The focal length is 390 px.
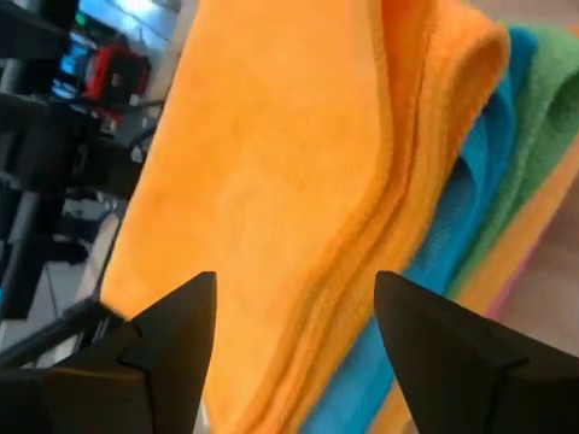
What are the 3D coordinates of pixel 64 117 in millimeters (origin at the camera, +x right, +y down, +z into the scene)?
(-204, -90, 340)

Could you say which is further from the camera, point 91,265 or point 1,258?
point 1,258

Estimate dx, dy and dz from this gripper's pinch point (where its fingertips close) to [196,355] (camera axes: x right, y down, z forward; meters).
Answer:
(-0.024, 0.010, -0.028)

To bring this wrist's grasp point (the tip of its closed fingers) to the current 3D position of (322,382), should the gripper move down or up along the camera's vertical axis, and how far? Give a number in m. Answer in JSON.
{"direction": "down", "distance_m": 0.044}

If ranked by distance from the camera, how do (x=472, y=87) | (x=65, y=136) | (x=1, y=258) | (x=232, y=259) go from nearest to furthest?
(x=472, y=87), (x=232, y=259), (x=65, y=136), (x=1, y=258)

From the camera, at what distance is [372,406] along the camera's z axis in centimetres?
14.3

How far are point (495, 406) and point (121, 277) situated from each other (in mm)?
184

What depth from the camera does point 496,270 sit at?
14.1 centimetres

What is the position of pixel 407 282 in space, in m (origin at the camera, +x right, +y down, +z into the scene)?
(0.029, 0.016, 0.099)

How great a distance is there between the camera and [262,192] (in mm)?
167

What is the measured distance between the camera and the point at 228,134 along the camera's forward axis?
6.97 inches

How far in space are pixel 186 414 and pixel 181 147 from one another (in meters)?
0.134

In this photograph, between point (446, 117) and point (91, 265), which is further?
point (91, 265)

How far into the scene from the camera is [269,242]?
160 mm

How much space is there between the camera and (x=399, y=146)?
0.411ft

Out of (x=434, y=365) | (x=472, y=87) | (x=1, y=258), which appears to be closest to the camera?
(x=434, y=365)

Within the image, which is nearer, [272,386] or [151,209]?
[272,386]

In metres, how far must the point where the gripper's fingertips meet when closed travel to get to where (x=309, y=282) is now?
0.031

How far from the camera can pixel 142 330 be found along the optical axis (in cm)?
6.8

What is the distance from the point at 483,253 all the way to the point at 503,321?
2.32 inches

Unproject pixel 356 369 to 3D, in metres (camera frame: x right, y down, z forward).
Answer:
(0.025, 0.057, 0.146)

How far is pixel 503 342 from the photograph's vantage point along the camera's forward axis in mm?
69

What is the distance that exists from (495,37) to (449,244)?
0.202 feet

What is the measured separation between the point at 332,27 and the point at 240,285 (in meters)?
0.107

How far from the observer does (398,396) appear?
147 mm

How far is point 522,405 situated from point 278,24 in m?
0.149

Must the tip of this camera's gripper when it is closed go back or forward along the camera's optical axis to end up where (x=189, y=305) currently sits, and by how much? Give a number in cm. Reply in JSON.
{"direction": "back", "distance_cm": 3.0}
